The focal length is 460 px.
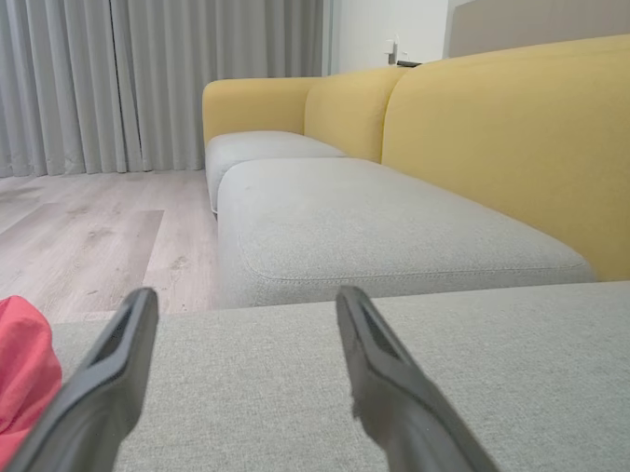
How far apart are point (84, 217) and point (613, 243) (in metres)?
2.126

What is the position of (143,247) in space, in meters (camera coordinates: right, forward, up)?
(-0.691, 1.762, -0.043)

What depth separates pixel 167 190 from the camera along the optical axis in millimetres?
2806

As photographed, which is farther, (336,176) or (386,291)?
(336,176)

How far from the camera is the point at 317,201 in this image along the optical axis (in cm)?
93.7

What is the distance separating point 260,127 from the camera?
2846mm

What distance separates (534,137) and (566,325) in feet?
2.143

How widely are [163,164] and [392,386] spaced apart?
3.735 meters

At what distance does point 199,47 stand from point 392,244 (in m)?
3.209

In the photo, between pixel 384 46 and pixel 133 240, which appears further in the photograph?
pixel 384 46

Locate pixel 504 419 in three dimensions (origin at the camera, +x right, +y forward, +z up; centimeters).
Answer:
(11.7, 29.4, -11.5)

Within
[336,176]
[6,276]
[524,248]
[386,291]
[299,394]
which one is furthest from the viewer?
[6,276]

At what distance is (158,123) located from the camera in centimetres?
347.5

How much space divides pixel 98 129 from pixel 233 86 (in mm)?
1289

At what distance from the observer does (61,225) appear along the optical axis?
2.021 metres

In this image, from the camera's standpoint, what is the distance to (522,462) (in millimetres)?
261

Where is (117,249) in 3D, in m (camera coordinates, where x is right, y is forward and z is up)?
(-0.777, 1.712, -0.053)

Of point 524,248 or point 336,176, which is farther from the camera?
point 336,176

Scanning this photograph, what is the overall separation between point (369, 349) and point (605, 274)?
34.07 inches

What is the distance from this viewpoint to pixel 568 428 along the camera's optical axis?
289 mm

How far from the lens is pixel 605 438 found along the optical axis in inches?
11.13

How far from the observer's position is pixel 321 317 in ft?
1.425

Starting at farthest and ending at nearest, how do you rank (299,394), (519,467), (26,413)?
(299,394), (519,467), (26,413)
